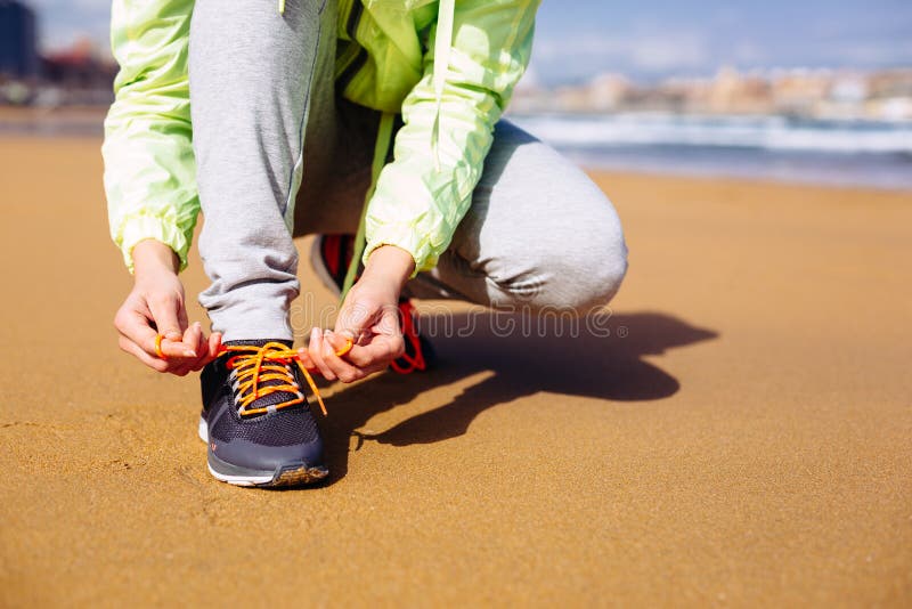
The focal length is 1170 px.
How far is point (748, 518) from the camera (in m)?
0.935
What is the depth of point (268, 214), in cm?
99.5
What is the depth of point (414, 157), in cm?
106.6
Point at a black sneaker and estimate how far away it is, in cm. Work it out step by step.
Pixel: (260, 417)
Opposite edges: (238, 341), (279, 486)
Size in the image = sqrt((279 - 238)^2 + (486 - 341)^2) = 151 px
Real size: about 12.5 cm
Distance = focal length * real size / size in the image = 1170 * 12.5 / 151 = 96.9 cm
